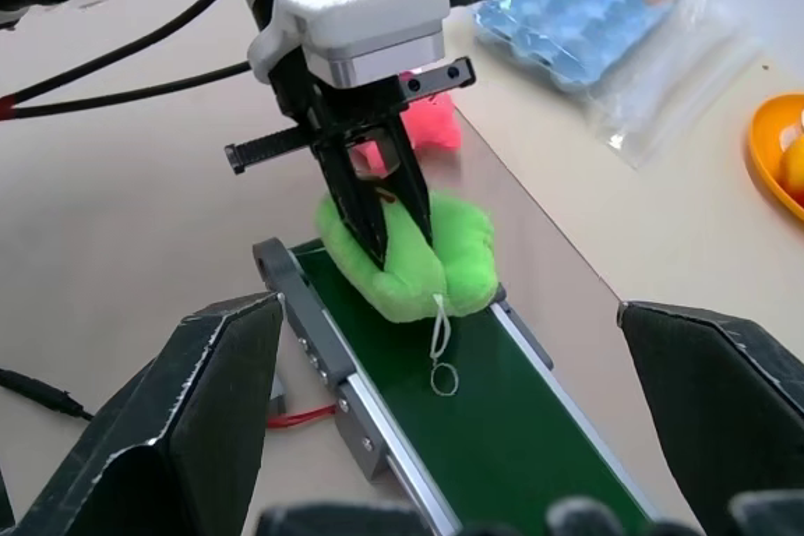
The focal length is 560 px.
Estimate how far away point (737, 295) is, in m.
0.43
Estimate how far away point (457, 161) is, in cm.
45.2
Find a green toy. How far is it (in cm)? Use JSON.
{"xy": [454, 271], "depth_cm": 26.1}
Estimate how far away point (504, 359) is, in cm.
28.8
